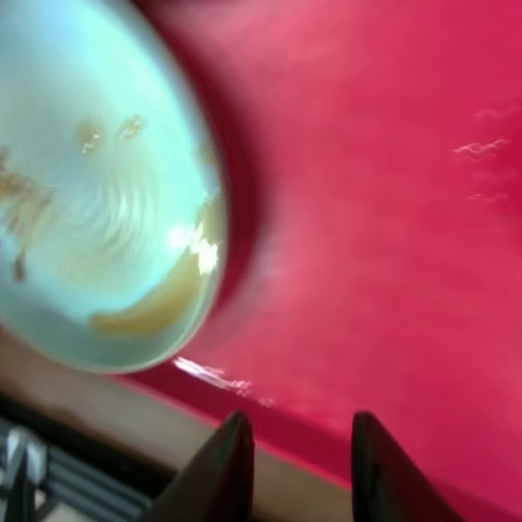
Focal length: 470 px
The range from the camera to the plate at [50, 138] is 21.7 cm.
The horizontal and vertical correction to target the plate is 11.8 cm left and 3.2 cm up.
